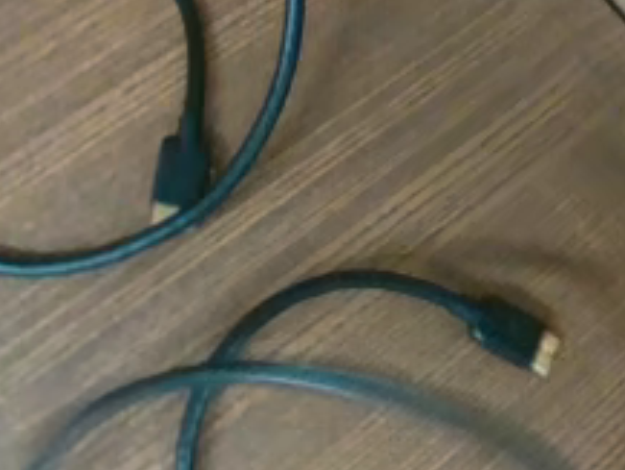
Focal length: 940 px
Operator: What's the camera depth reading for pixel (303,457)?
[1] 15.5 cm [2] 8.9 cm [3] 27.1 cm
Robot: [3] 27.1 cm
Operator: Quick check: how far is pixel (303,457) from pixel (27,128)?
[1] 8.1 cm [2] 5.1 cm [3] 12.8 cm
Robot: [3] 12.8 cm
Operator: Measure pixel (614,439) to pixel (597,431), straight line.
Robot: 0.6 cm
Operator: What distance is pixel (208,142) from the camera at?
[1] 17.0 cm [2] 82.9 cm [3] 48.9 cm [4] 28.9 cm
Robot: [4] 28.9 cm
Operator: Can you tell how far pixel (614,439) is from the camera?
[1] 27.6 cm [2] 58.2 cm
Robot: [1] 27.6 cm
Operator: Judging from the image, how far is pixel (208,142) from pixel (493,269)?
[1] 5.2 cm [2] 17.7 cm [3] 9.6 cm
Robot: [3] 9.6 cm
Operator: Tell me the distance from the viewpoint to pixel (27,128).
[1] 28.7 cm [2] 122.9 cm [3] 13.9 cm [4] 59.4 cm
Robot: [1] 28.7 cm
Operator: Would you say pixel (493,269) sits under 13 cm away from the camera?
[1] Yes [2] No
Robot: [2] No
